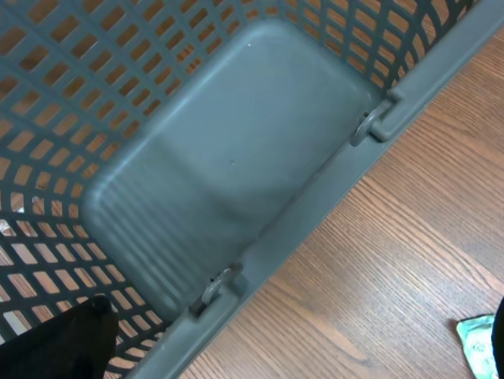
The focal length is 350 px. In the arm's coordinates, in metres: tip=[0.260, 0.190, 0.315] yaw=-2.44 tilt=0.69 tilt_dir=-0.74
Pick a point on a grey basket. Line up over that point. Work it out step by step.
Grey basket: pixel (168, 128)
Where the gripper would land: (316, 286)
Offset right in the picture: about -0.187 m
Offset up in the picture: about 0.195 m
Picture right, in the arm's axes = (cos(yaw), sin(yaw)) = (cos(-2.44), sin(-2.44)) = (-0.764, -0.645)
Picture up, in the arm's axes = (-sin(yaw), cos(yaw)) = (0.645, -0.764)
Move = offset right * picture right + offset up * picture up = -0.187 * (-0.764, -0.645) + 0.195 * (0.645, -0.764) = (0.269, -0.028) m
New position = tip + move = (0.260, 0.190) + (0.269, -0.028) = (0.529, 0.162) m
Length of the move = sqrt(0.269^2 + (-0.028)^2) = 0.270 m
Lined up to begin with (within 0.02 m)? 0.270 >= 0.02, so no
